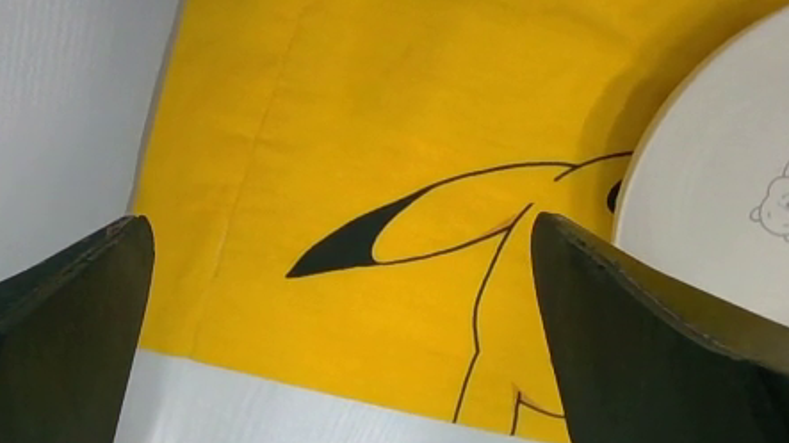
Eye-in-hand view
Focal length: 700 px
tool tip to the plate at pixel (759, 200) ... 25.2 centimeters
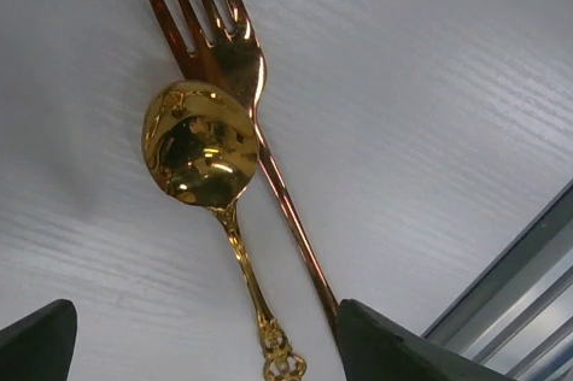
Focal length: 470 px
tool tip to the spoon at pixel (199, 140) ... 5.2 centimeters
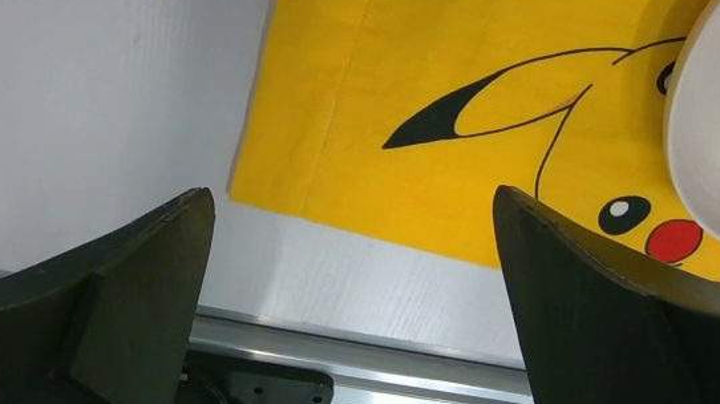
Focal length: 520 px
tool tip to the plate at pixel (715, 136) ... 23.4 centimeters
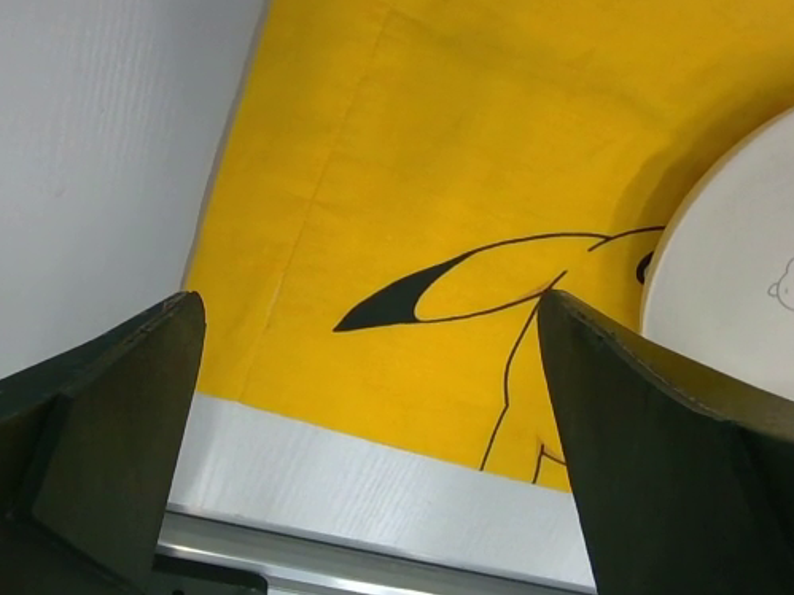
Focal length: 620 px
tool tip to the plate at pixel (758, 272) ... 23.9 centimeters
